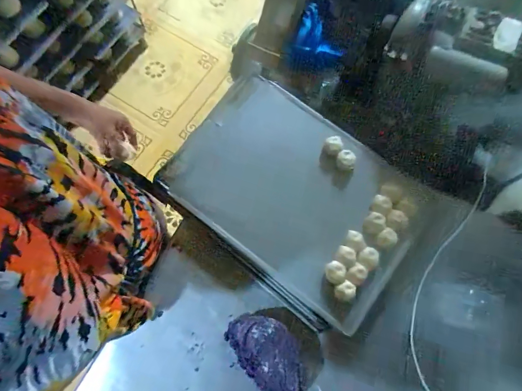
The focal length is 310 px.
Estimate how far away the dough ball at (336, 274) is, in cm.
57.8
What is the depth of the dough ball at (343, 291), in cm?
57.3
